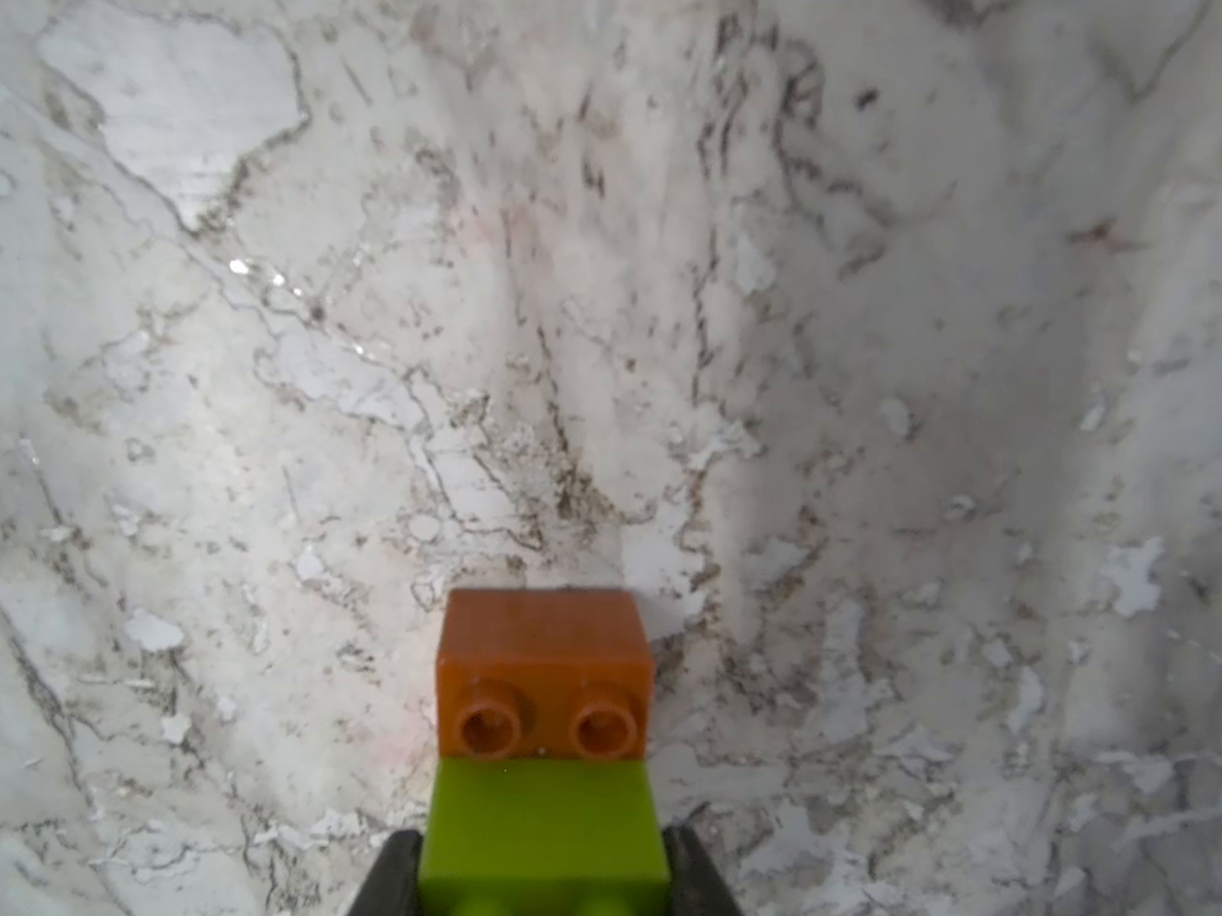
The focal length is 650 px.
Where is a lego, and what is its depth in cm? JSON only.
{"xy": [543, 657], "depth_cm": 9.3}
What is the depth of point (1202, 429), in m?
0.108
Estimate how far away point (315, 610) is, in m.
0.110
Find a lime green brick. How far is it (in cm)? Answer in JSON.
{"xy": [543, 875], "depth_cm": 7.9}
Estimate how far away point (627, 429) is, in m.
0.102
